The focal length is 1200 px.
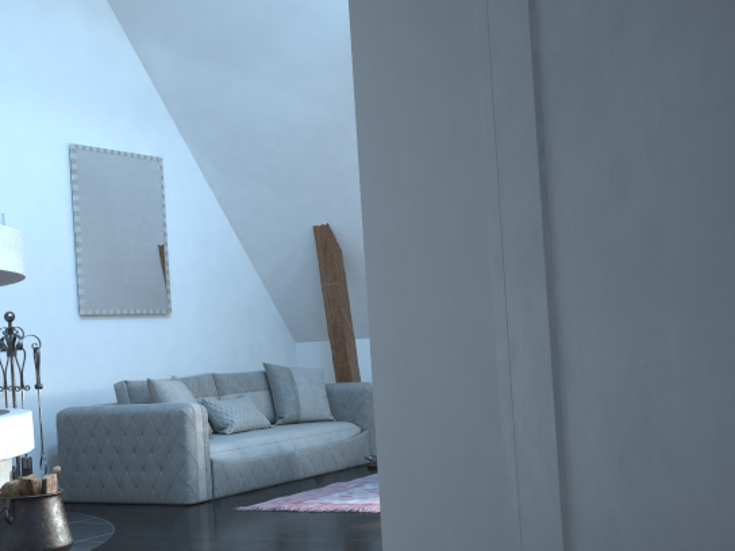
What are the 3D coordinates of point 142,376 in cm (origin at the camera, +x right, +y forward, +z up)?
(-166, 874, -74)

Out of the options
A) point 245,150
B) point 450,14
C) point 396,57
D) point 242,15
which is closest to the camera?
point 450,14

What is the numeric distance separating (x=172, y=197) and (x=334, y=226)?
4.20 ft

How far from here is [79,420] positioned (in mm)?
7526

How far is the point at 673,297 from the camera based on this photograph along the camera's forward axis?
43.4 inches

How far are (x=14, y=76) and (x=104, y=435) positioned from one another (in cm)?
247

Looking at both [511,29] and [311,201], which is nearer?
[511,29]

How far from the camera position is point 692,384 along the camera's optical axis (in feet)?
3.52

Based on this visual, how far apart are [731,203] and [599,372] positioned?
312 mm

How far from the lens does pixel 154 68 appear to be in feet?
29.7

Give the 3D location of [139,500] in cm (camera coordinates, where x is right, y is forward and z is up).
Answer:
(-140, 727, -138)

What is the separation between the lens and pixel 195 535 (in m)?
5.90

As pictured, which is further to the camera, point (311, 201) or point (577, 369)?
point (311, 201)

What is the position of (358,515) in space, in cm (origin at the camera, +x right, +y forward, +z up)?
(-5, 628, -127)

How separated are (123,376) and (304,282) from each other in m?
2.01

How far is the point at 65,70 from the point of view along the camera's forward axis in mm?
8335

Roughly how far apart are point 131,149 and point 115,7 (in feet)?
3.37

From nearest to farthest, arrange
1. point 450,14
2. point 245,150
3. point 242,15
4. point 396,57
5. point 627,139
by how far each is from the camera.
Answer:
point 627,139
point 450,14
point 396,57
point 242,15
point 245,150

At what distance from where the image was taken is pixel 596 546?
4.22 feet

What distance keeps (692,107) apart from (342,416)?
8.13 meters

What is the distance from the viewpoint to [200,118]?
9.21 meters

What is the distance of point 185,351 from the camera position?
30.2 feet

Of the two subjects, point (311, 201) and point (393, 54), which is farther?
point (311, 201)
